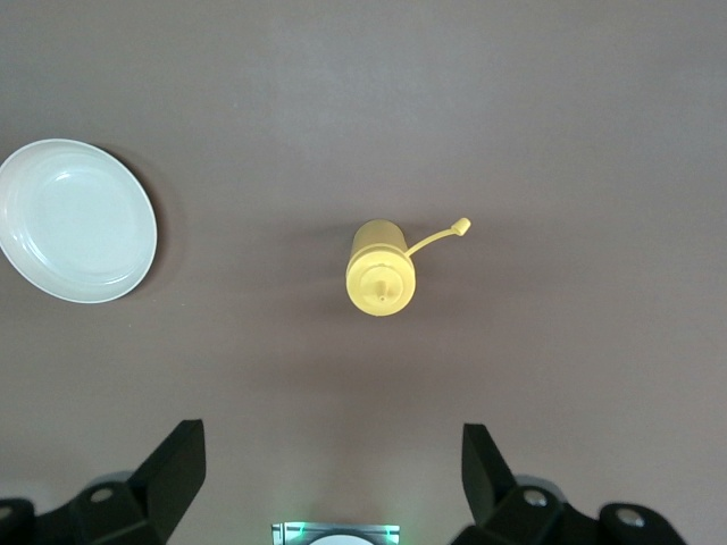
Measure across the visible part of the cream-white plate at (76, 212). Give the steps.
Real span ≈ 19.6 cm
Edges: (78, 142), (78, 301)
Span in the image = 301 - 142 = 159 px
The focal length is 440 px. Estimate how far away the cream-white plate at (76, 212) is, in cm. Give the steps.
Depth = focal length × real span / span in the image = 440 × 19.6 / 159 = 54.2 cm
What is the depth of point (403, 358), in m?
0.591
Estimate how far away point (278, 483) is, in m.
0.654
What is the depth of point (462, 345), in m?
0.585
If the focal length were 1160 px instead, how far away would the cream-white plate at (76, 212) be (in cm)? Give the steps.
Depth = focal length × real span / span in the image = 1160 × 19.6 / 159 = 143.0 cm
